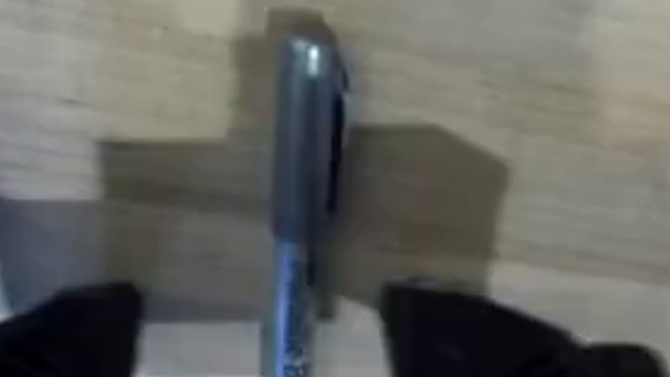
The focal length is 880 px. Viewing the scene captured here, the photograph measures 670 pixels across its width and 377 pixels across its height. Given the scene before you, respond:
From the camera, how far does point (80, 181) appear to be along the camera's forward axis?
0.607 ft

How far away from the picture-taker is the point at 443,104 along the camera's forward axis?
0.18 metres

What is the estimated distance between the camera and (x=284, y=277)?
7.54 inches

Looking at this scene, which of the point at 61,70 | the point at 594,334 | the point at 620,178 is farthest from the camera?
the point at 594,334

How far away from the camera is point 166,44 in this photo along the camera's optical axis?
6.70 inches

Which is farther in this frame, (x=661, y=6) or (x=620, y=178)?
(x=620, y=178)

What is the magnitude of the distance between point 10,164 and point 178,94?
0.04 metres

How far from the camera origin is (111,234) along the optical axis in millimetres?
193

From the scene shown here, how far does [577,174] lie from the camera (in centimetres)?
19.3

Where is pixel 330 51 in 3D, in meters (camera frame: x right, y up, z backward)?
(-0.001, 0.025, -0.165)

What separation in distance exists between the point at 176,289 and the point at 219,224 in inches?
0.83

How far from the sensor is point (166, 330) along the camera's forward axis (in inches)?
8.22

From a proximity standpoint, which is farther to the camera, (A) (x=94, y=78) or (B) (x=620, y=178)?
(B) (x=620, y=178)

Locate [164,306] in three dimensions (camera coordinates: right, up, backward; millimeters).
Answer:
(-40, -28, -205)

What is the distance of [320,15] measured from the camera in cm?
17.0

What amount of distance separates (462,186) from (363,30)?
0.139 ft

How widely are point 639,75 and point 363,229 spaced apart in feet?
0.21

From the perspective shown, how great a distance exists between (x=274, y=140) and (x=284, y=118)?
0.44 inches

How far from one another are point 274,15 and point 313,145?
0.03m

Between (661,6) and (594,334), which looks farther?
(594,334)

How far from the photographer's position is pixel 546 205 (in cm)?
19.7

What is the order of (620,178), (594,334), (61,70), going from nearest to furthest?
(61,70) < (620,178) < (594,334)

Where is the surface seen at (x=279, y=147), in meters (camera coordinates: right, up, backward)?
(-0.011, 0.008, -0.177)
